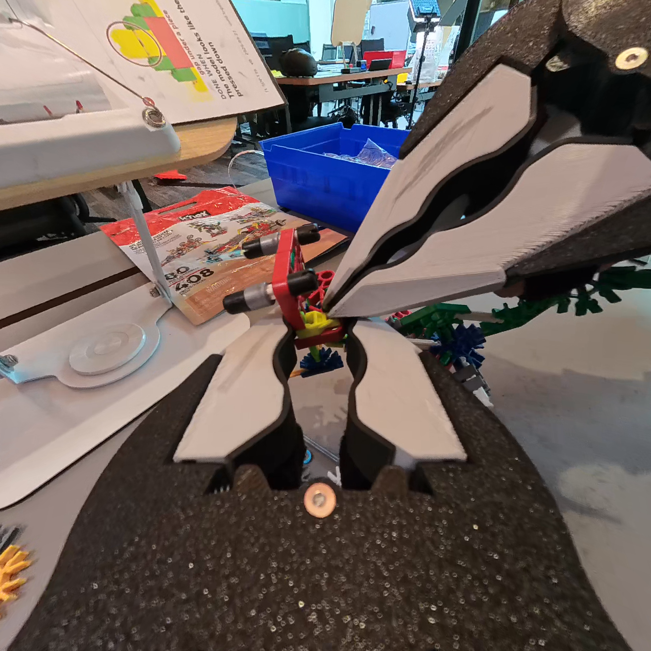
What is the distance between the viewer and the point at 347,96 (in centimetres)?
200.7

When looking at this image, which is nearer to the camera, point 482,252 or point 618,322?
point 482,252

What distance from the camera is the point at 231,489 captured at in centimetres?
6.2

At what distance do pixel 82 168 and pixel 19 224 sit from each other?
1244mm

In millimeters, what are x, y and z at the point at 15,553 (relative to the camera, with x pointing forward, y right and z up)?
(155, -177, -129)

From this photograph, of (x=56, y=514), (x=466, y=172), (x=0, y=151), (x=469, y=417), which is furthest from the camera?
(x=56, y=514)

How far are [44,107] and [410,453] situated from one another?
0.23 metres

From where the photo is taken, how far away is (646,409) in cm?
21.4

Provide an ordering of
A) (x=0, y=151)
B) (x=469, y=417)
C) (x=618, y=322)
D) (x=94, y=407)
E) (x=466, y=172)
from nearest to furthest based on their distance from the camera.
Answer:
(x=469, y=417) → (x=466, y=172) → (x=0, y=151) → (x=94, y=407) → (x=618, y=322)

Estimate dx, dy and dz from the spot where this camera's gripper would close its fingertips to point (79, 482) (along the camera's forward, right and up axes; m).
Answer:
(0.033, -0.166, -0.122)

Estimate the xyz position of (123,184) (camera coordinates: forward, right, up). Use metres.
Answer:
(0.186, -0.137, 0.096)

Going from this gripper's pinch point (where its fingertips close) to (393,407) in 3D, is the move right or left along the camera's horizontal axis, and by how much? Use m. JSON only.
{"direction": "right", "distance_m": 0.018}

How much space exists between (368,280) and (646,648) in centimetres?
21.9

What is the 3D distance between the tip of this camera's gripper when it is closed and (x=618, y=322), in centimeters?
32.8

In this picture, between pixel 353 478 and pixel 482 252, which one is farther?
pixel 353 478

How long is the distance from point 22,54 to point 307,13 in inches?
288.80

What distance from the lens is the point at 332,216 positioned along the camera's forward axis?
43.9cm

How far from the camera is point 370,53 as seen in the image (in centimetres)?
215.7

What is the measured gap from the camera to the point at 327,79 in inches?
69.17

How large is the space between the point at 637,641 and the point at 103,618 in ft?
0.76

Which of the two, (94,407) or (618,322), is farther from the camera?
(618,322)

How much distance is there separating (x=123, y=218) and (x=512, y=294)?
2856mm

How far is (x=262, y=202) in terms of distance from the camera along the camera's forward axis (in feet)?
1.72

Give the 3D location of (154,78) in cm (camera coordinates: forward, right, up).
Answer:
(18.3, -11.5, 16.6)

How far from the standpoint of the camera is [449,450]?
64 millimetres

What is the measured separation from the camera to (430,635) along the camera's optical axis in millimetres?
37

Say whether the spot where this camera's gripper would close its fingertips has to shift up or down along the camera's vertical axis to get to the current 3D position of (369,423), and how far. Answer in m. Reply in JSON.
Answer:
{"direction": "down", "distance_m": 0.041}
